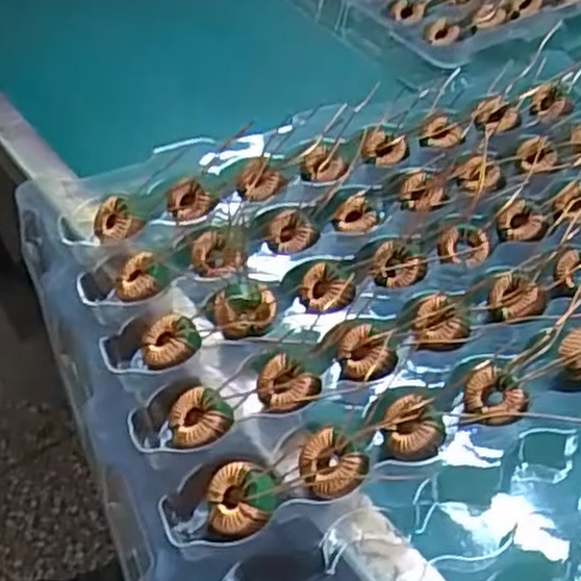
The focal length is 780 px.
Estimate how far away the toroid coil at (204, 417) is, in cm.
26.6
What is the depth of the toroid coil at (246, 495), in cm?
24.5
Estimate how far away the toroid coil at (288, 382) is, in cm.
27.8
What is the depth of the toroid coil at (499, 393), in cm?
27.5
